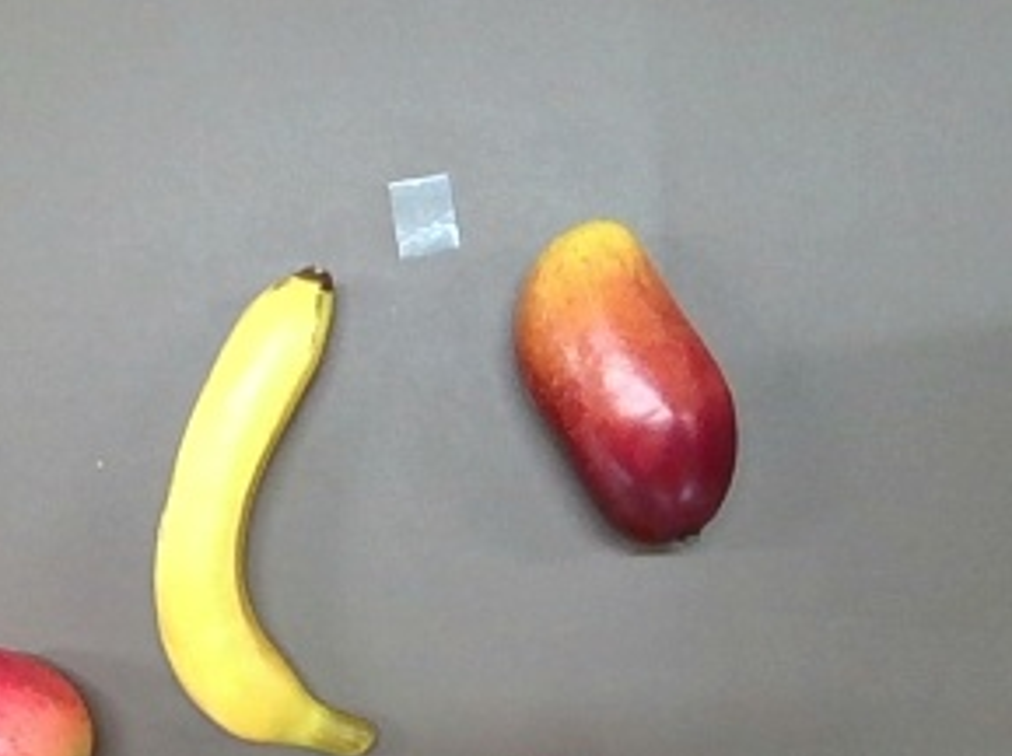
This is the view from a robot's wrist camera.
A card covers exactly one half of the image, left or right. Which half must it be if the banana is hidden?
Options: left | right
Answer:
left
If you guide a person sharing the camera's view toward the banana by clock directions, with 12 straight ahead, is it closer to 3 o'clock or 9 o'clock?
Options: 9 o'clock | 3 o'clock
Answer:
9 o'clock
